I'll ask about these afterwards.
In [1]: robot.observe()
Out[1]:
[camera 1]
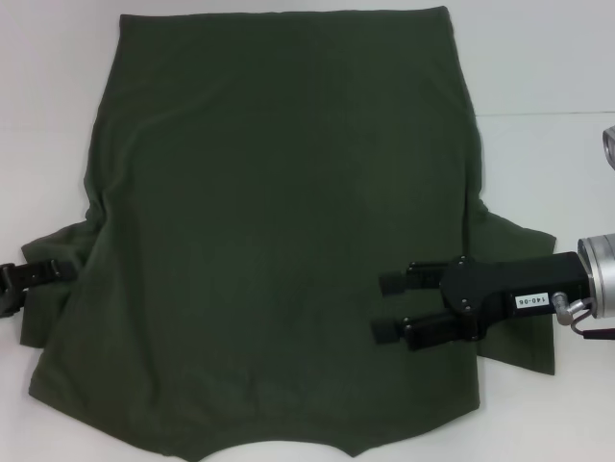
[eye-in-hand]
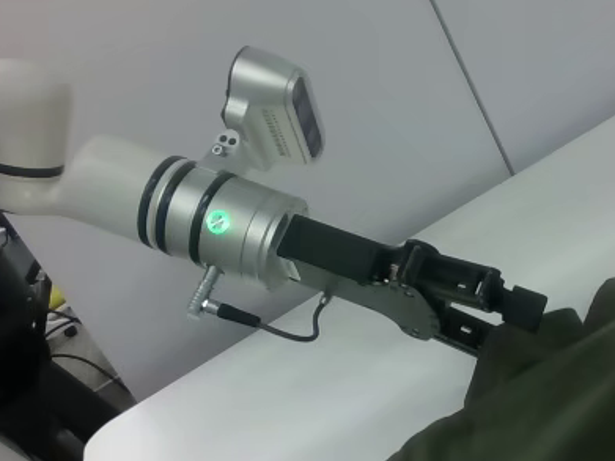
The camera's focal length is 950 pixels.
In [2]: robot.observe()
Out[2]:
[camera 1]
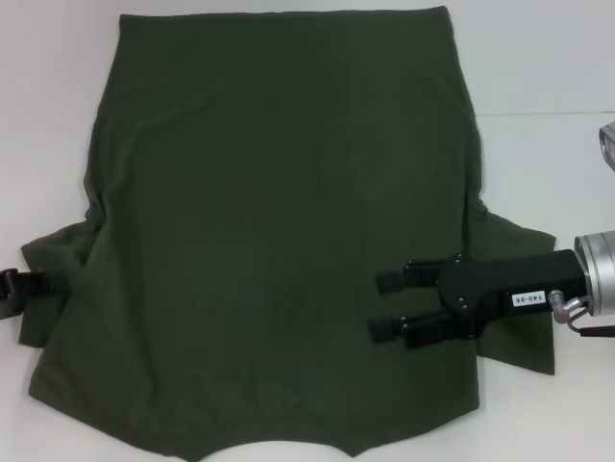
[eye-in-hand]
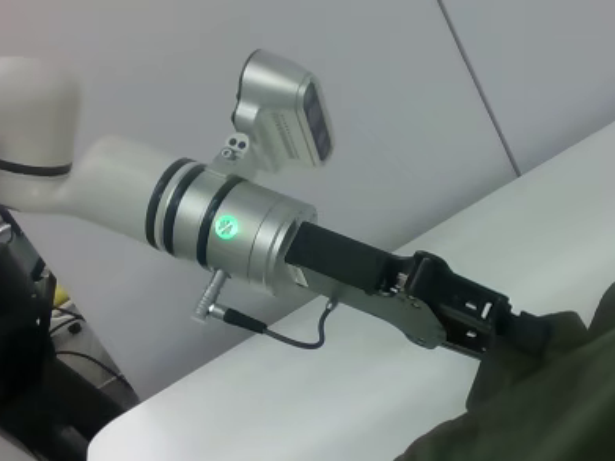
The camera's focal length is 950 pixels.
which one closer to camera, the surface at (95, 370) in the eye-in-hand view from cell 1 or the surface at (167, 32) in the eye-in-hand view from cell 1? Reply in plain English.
Should be the surface at (167, 32) in the eye-in-hand view from cell 1.
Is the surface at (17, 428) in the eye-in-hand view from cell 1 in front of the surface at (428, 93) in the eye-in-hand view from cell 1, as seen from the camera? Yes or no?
no
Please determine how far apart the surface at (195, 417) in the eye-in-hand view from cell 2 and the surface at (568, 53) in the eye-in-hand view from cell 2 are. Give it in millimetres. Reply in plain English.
About 441 millimetres.
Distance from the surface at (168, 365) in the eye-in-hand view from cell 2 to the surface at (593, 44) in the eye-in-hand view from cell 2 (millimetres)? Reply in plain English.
466 millimetres or so.
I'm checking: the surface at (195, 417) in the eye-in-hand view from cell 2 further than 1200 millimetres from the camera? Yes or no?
no
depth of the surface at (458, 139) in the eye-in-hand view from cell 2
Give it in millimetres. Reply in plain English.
Its depth is about 829 millimetres.
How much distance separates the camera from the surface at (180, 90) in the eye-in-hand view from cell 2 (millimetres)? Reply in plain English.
Depth: 777 millimetres.
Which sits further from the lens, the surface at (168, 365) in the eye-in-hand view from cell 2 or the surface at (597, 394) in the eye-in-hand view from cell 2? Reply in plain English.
Probably the surface at (168, 365) in the eye-in-hand view from cell 2.
